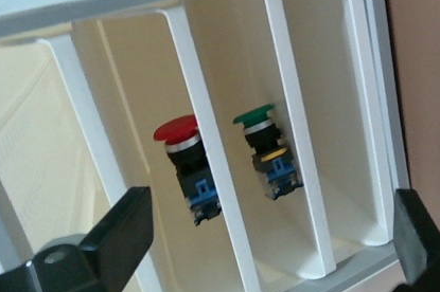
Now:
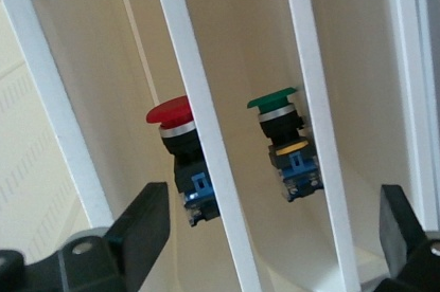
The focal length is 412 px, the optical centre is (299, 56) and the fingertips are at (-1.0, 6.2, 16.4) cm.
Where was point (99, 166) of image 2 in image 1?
[125, 177]
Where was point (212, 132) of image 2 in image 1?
[215, 144]
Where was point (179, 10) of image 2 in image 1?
[189, 47]
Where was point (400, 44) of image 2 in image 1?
[358, 66]
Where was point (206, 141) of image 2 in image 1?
[210, 152]
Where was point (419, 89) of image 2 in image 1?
[374, 99]
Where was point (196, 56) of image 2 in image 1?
[202, 83]
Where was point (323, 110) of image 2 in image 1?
[301, 121]
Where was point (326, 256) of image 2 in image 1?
[303, 244]
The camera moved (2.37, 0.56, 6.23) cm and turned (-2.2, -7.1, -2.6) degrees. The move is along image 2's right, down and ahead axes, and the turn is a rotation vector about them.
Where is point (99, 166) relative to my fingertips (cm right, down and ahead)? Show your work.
In image 1: (125, 177)
Lens distortion: small
With the camera's turn undone = (125, 177) rotated by (2.2, 7.1, 2.6) degrees = (179, 149)
Parallax in x = 179 - 99 = 80 px
Pixels from centre = 179 - 299 = -120 px
Depth = (focal length · move right - pixels from centre · move ahead) / parallax = (412 · 2.37 - (-120) · 6.23) / 80 = (976.44 - (-747.6)) / 80 = 1724.04 / 80 = 21.6 cm
Right of the camera = (x - centre x) · depth / focal length = (99 - 299) · 21.6 / 412 = -10.5 cm
Down from the camera = (y - centre y) · depth / focal length = (166 - 56) · 21.6 / 412 = 5.8 cm
Offset = (right, down, depth) - fingertips = (-10.5, 5.8, 21.6) - (-1.0, 6.2, 16.4) = (-9.5, -0.4, 5.2) cm
Between the fingers? no
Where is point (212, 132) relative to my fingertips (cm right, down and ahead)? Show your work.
In image 1: (215, 144)
Lens distortion: small
With the camera's turn undone = (215, 144) rotated by (2.2, 7.1, 2.6) degrees = (264, 124)
Parallax in x = 264 - 212 = 52 px
Pixels from centre = 264 - 299 = -35 px
Depth = (focal length · move right - pixels from centre · move ahead) / parallax = (412 · 2.37 - (-35) · 6.23) / 52 = (976.44 - (-218.05)) / 52 = 1194.49 / 52 = 23.0 cm
Right of the camera = (x - centre x) · depth / focal length = (212 - 299) · 23.0 / 412 = -4.9 cm
Down from the camera = (y - centre y) · depth / focal length = (132 - 56) · 23.0 / 412 = 4.2 cm
Offset = (right, down, depth) - fingertips = (-4.9, 4.2, 23.0) - (-1.0, 6.2, 16.4) = (-3.9, -2.0, 6.6) cm
Between the fingers? no
